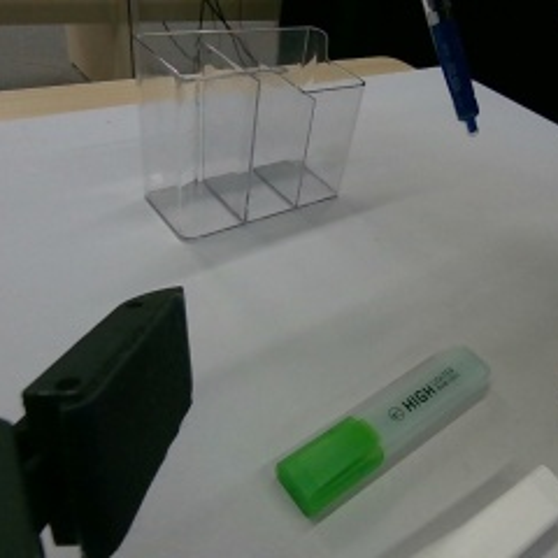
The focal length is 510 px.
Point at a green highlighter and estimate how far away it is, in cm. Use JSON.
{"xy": [382, 428], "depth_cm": 22.1}
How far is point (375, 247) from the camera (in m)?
0.34
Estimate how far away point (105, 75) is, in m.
1.74
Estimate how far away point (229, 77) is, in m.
0.25
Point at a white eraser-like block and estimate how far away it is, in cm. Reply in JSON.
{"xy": [498, 524], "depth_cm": 18.9}
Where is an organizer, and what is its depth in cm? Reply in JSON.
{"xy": [247, 129], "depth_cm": 28.1}
